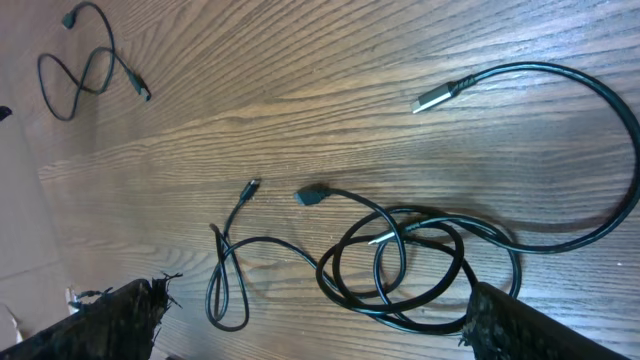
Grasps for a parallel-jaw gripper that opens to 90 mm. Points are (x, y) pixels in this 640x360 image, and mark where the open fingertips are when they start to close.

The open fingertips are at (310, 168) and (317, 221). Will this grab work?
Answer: Yes

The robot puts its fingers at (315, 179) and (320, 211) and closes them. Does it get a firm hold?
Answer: Yes

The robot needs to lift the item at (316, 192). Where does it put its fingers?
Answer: [[310, 176], [316, 213]]

